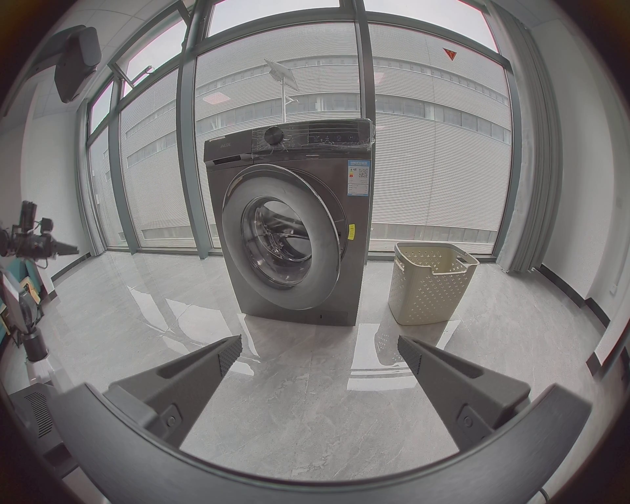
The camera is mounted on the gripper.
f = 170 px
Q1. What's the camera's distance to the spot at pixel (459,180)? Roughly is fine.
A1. ~1.03 m

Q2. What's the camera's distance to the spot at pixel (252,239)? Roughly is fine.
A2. ~0.64 m

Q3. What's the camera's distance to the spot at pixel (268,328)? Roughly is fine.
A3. ~0.78 m

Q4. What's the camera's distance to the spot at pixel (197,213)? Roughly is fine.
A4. ~1.36 m

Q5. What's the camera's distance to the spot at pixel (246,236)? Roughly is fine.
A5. ~0.64 m

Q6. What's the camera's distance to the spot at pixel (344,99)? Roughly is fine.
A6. ~0.94 m

